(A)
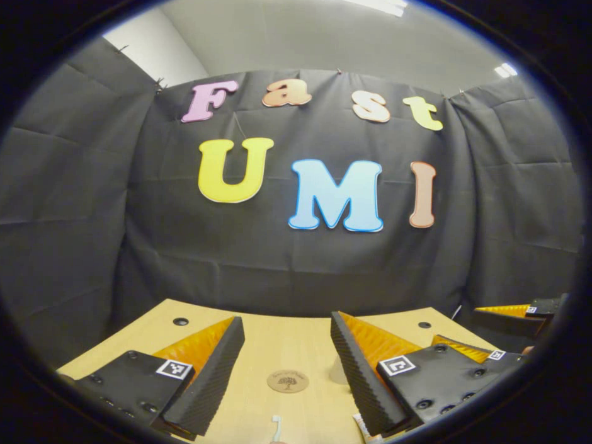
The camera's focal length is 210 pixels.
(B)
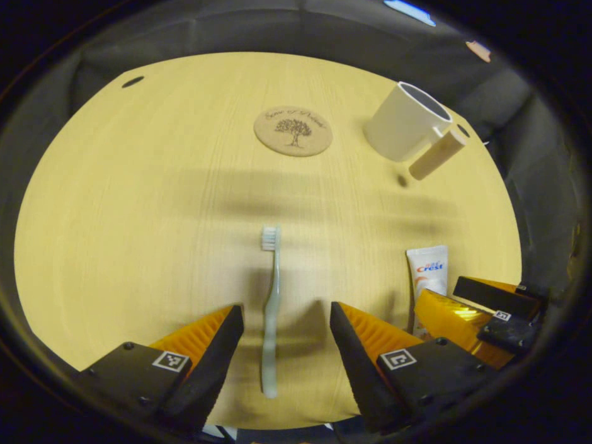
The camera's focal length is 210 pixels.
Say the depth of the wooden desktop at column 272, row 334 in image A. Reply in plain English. Approximately 61.0 centimeters.
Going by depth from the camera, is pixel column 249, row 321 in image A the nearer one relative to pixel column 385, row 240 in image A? Yes
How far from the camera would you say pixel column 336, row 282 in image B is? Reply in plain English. Looks like 17.4 centimeters.
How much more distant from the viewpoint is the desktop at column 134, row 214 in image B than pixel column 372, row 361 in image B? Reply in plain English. 8.2 centimeters more distance.
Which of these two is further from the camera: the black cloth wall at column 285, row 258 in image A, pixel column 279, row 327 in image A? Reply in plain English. The black cloth wall at column 285, row 258 in image A lies farther out.
